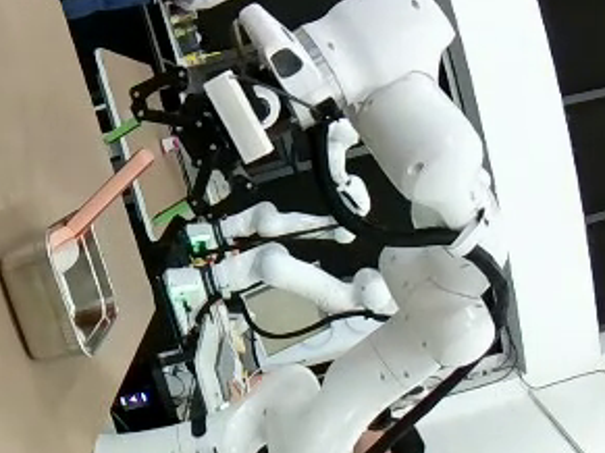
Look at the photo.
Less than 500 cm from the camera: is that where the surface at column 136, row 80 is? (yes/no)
Yes.

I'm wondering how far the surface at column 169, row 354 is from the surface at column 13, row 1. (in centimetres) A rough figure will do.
152

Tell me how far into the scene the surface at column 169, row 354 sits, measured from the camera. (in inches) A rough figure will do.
89

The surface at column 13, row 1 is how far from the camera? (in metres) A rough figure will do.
0.92

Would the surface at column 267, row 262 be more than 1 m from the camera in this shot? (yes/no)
Yes.

